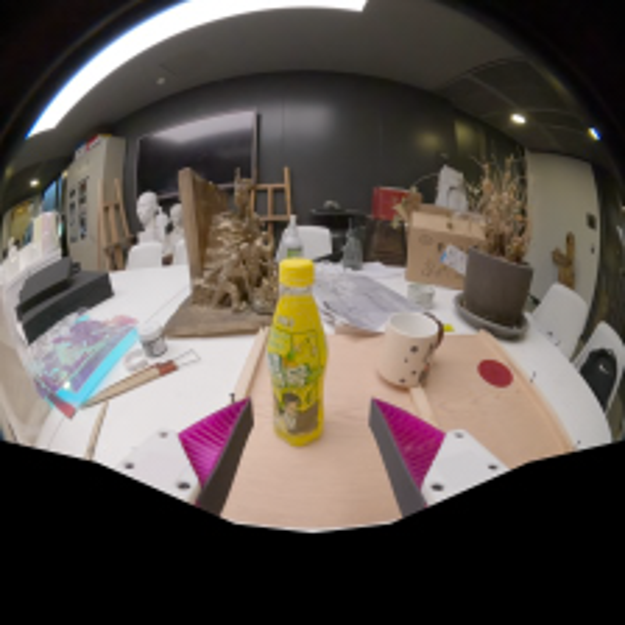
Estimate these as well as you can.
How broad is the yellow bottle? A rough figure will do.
53 mm.
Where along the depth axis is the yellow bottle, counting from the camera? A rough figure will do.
220 mm.
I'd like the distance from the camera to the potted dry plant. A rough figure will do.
476 mm.
